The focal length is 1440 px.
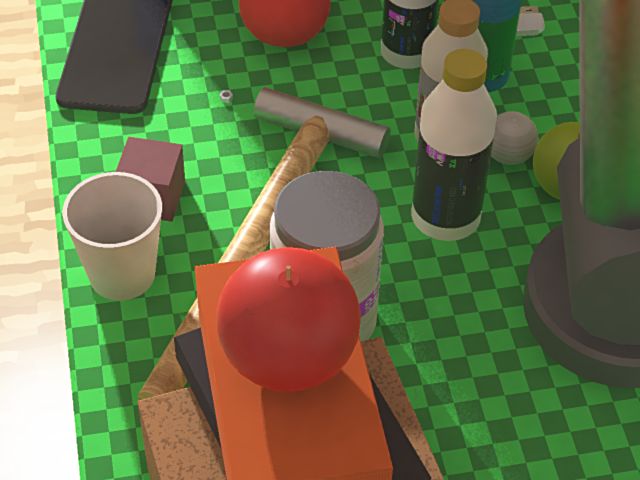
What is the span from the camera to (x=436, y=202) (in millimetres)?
1085

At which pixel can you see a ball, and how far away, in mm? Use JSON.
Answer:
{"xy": [514, 138], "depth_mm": 1135}

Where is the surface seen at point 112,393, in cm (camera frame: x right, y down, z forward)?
(-14.7, 10.9, 102.4)

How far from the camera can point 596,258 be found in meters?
0.95

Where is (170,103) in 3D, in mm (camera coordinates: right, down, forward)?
(-125, -114, 1205)

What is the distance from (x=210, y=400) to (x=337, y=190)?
179 millimetres

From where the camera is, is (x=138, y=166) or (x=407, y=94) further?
(x=407, y=94)

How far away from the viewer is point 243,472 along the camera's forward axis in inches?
31.33

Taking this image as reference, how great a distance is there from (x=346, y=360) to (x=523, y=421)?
25.2 centimetres

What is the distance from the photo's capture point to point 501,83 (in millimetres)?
1218

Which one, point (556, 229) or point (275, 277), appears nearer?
point (275, 277)

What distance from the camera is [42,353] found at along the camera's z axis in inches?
84.43

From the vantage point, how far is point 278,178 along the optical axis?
1.12 m

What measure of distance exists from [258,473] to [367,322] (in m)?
0.25

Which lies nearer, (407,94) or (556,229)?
(556,229)

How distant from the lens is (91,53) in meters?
1.23

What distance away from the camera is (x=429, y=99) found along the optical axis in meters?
1.04

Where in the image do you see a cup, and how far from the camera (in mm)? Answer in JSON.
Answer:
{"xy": [115, 221], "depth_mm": 1083}

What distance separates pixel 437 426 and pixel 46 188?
1.45 meters
